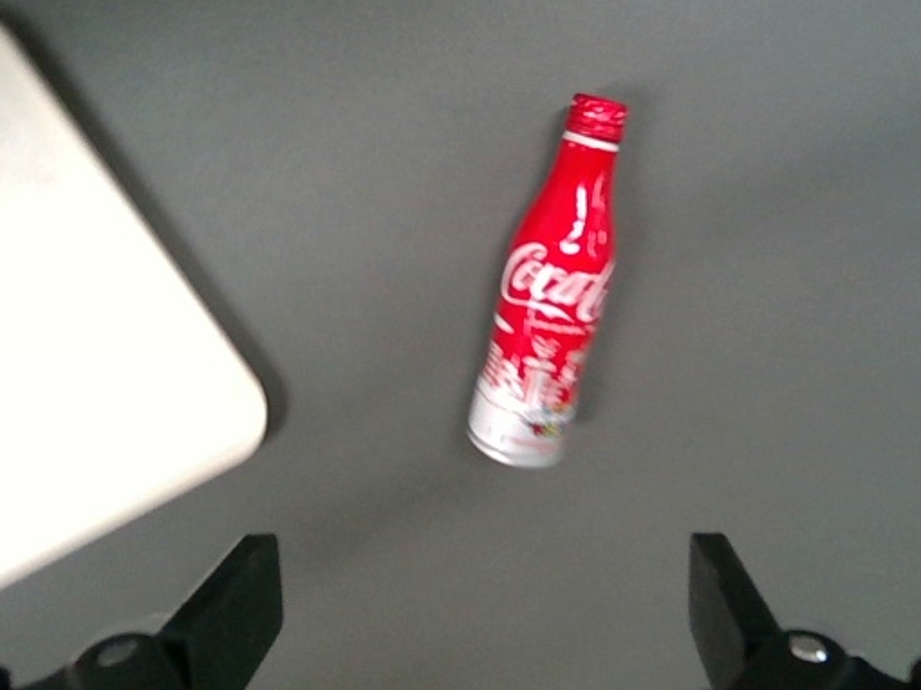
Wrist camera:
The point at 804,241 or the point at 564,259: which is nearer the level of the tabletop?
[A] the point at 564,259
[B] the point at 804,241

[B]

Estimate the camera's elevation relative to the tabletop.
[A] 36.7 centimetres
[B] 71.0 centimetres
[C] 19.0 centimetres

[A]

